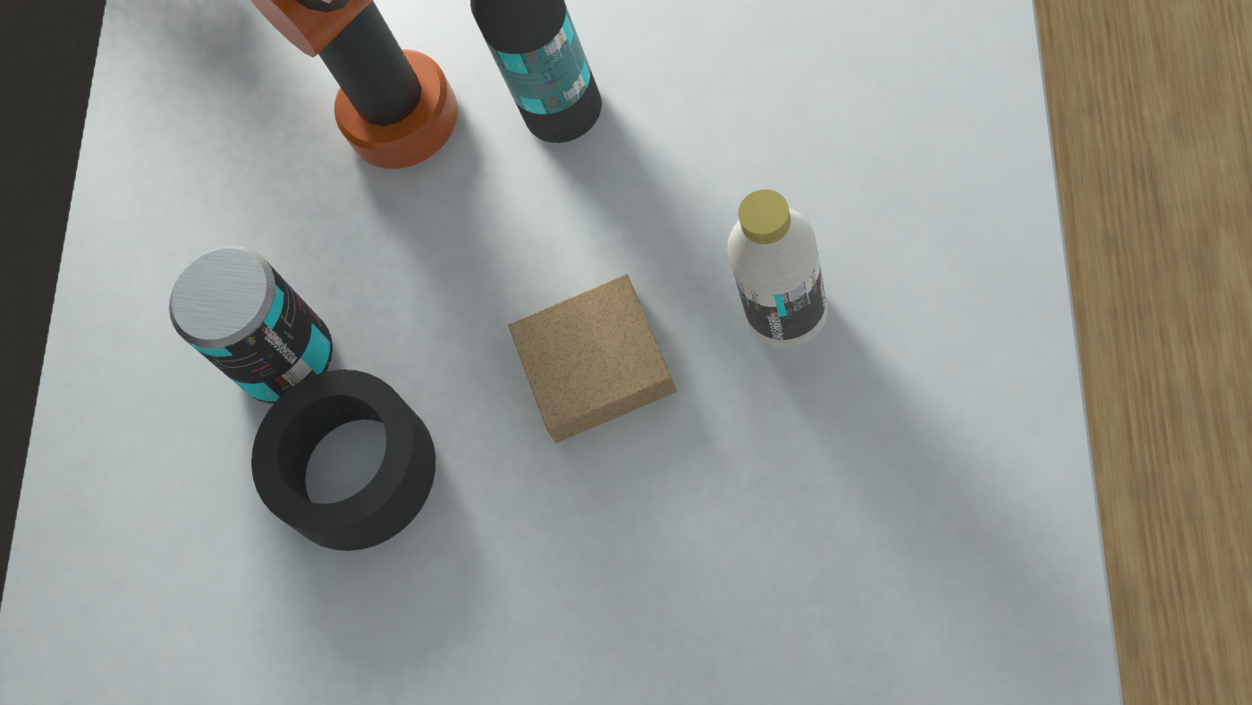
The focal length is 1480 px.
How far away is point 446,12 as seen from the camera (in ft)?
3.806

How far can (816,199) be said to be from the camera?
3.388 feet

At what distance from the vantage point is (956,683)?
2.909 feet

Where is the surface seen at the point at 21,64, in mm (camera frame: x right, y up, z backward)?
(-570, 271, -1394)

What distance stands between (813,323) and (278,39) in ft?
1.667

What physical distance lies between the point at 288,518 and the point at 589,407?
0.686 ft

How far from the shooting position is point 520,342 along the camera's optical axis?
100.5 cm

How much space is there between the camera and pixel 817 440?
96.3cm

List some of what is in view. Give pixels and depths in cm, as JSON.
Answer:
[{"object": "can", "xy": [249, 322], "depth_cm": 95.4}, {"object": "bottle", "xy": [777, 271], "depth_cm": 89.7}]

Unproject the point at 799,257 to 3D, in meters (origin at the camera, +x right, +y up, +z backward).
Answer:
(0.105, 0.058, -0.897)

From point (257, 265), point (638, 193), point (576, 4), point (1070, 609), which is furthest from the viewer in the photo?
point (576, 4)

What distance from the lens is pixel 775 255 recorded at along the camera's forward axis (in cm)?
88.9

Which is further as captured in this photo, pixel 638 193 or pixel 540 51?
pixel 638 193

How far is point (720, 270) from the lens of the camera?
1.025m

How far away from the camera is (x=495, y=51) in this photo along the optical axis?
0.997 meters

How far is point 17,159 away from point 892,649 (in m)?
0.943

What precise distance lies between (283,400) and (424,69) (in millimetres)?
275

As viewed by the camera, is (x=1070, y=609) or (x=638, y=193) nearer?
(x=1070, y=609)
